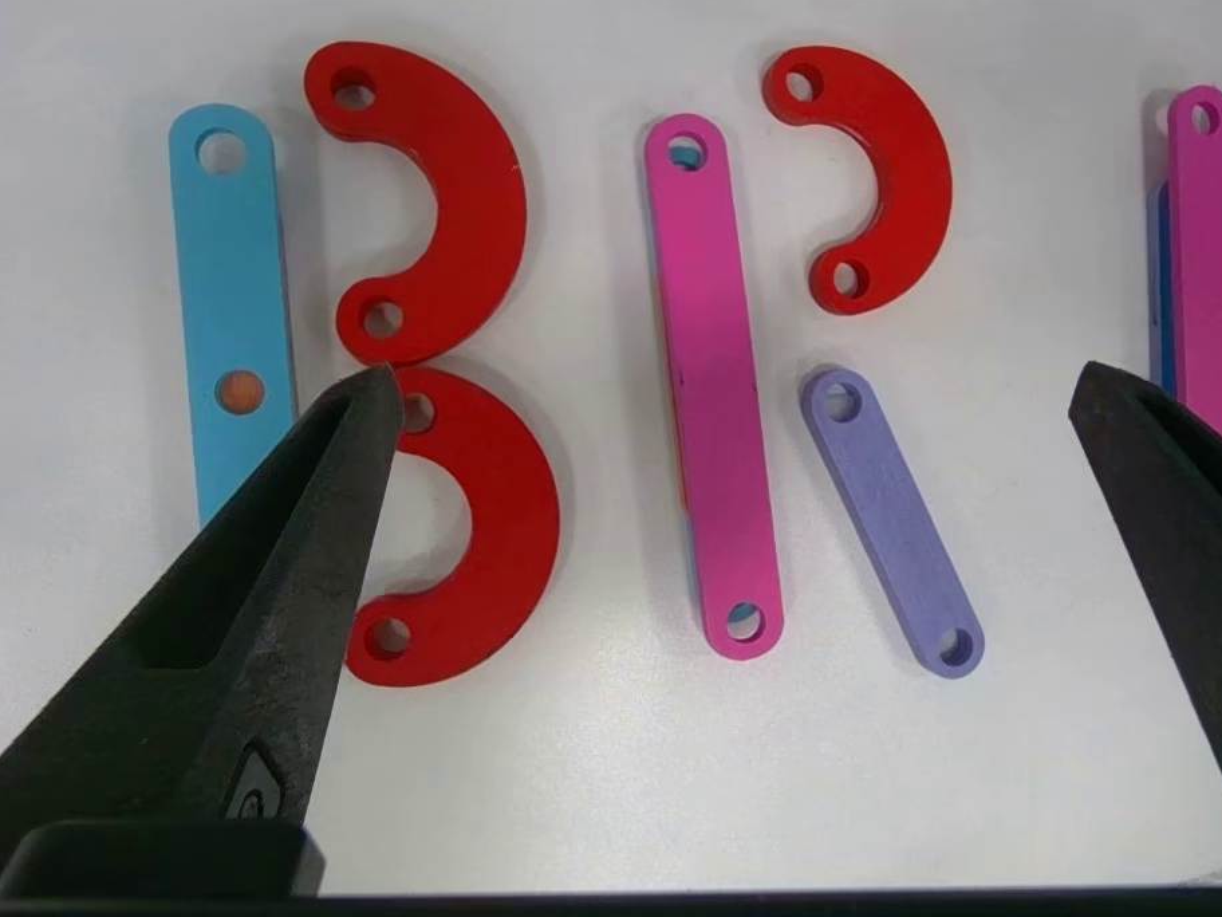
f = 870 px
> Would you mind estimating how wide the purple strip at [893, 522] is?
Around 20 millimetres, I'd say.
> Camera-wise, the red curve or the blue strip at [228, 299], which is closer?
The blue strip, I think.
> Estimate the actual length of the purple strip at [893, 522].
It's 89 millimetres long.
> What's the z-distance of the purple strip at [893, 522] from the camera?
About 222 millimetres.
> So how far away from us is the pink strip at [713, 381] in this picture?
Close to 210 millimetres.
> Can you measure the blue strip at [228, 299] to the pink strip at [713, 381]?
The distance is about 108 millimetres.
